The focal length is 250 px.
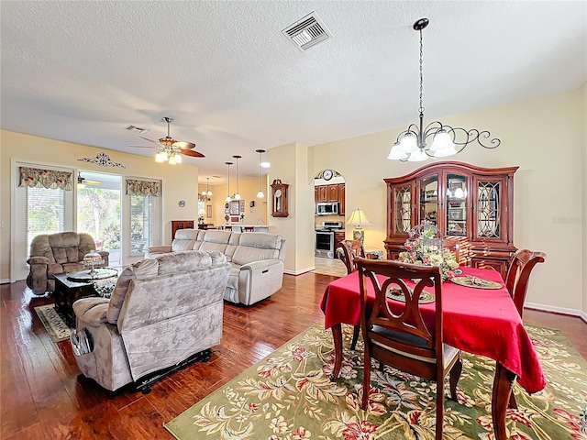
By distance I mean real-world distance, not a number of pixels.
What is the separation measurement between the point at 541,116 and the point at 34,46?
5.79 metres

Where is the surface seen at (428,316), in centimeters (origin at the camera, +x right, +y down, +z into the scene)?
(79, 56, 147)

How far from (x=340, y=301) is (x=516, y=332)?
3.22ft

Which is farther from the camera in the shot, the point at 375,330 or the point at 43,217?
the point at 43,217

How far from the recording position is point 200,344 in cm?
220

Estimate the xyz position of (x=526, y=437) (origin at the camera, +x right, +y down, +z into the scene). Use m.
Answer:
(1.34, 1.25, 1.46)

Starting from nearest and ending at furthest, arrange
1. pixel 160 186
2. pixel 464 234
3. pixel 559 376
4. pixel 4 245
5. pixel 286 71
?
pixel 559 376
pixel 286 71
pixel 464 234
pixel 4 245
pixel 160 186

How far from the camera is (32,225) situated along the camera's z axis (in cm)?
495

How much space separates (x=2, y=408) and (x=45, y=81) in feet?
10.6

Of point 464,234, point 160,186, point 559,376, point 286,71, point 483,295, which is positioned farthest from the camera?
point 160,186

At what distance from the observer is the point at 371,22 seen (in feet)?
6.77

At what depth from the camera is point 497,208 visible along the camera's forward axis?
3.43 meters

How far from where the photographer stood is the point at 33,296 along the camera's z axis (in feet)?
12.9

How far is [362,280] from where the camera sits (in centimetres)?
155

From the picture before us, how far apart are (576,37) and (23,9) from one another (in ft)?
15.0

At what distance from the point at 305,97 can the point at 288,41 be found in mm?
1112

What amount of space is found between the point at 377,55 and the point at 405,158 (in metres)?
1.04

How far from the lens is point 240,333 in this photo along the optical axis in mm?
2785

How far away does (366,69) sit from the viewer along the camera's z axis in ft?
8.90

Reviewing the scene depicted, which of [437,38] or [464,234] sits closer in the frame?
[437,38]

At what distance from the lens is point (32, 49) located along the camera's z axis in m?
2.34

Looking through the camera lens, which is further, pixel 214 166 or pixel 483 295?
pixel 214 166

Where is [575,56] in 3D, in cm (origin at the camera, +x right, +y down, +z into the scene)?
(281, -163, 253)
